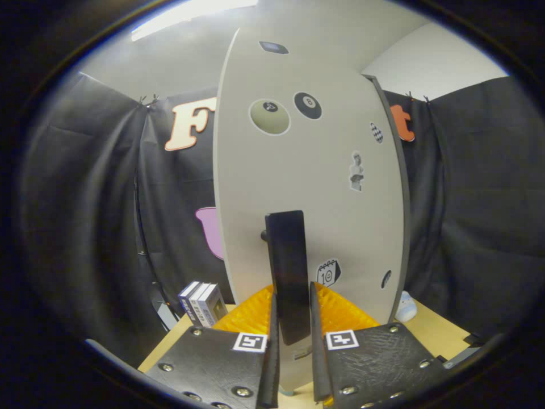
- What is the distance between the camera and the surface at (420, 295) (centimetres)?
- 68.3cm, roughly.
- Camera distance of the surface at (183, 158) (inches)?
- The depth is 27.3in.
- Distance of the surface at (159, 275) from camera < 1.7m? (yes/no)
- yes
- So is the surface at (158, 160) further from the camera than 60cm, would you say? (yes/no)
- yes
